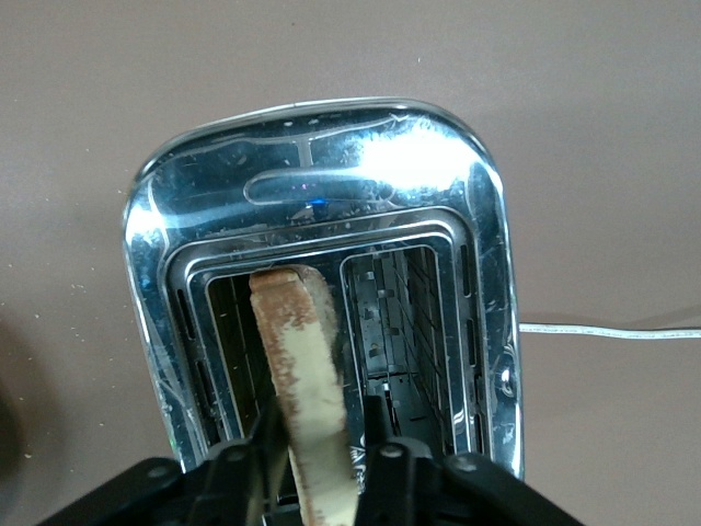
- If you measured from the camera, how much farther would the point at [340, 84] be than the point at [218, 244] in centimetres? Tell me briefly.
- Roughly 15.8 cm.
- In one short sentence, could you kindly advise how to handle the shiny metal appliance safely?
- Avoid touching its metal top or reaching into the slots, as they may be hot.
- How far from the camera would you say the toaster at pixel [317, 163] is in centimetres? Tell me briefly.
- 15.0 cm or so.
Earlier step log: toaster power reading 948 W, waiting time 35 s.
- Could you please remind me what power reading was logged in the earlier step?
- It was 948 W.
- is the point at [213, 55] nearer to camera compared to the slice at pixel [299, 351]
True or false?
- false
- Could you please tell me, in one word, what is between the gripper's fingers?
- Bread
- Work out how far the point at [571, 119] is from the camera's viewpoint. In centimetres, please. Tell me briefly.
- It's 32.7 cm away.
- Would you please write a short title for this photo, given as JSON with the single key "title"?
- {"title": "Robot Gripper with Bread at a Toaster"}
